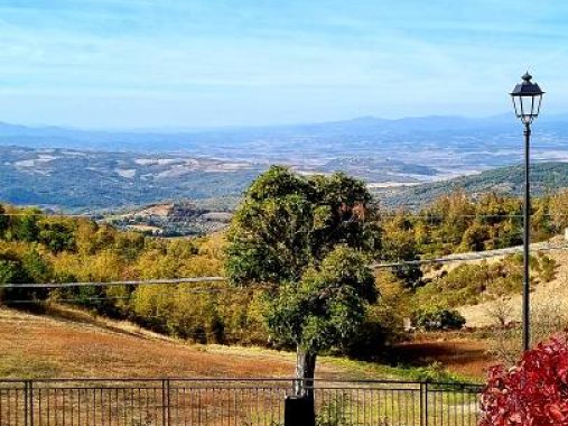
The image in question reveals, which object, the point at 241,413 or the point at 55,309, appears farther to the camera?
the point at 55,309

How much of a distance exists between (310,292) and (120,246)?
29972 mm

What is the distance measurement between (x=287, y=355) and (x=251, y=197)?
13.7m

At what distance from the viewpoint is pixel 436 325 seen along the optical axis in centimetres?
3351

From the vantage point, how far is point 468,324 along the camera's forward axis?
35.0m

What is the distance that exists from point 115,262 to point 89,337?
1014 cm

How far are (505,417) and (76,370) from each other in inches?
696

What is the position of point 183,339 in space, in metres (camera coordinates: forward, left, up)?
(31.56, 3.44, -4.34)

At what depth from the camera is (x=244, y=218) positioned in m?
14.6

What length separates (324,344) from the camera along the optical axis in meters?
13.8

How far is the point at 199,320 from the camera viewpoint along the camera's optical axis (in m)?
31.3

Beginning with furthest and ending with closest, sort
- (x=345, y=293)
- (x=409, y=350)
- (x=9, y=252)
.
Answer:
(x=9, y=252)
(x=409, y=350)
(x=345, y=293)

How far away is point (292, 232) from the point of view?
47.7 ft

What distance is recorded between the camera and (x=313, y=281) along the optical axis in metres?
13.8

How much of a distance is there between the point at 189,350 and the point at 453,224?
29.9 metres

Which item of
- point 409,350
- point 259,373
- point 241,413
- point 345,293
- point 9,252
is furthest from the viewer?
point 9,252

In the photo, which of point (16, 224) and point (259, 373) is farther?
point (16, 224)

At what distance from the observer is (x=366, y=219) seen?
1486 cm

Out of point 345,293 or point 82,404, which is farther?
point 82,404

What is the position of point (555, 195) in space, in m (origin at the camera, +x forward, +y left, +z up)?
(57.16, -17.59, 1.13)

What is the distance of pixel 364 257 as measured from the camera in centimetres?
1426

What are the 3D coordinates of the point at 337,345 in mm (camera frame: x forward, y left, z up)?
(14150, -846, -2087)

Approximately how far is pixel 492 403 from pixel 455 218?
48509mm
